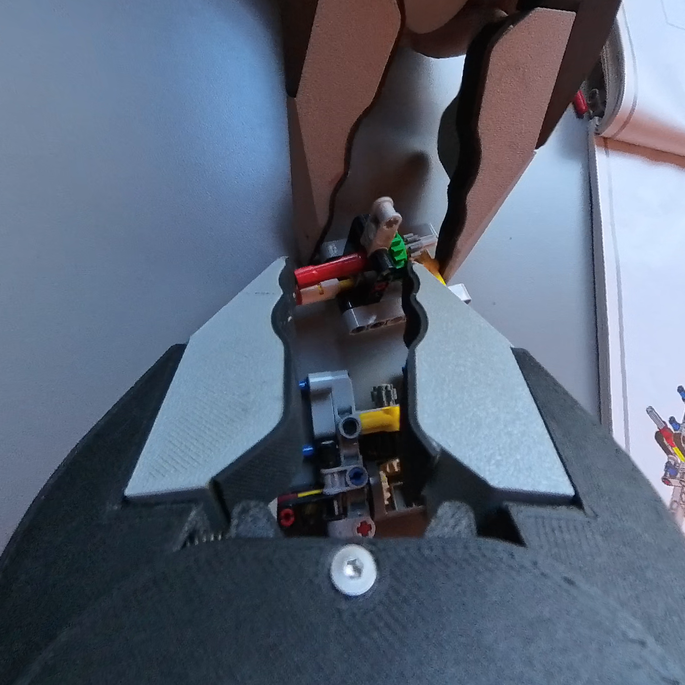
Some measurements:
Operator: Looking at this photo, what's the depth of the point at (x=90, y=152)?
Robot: 155 millimetres.
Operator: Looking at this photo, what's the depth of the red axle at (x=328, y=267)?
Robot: 138 millimetres.
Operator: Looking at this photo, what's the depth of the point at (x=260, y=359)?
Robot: 90 millimetres.
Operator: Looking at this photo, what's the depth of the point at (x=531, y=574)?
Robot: 52 millimetres.
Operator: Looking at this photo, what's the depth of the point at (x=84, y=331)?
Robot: 149 millimetres.
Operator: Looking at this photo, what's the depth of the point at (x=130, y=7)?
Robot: 163 millimetres.
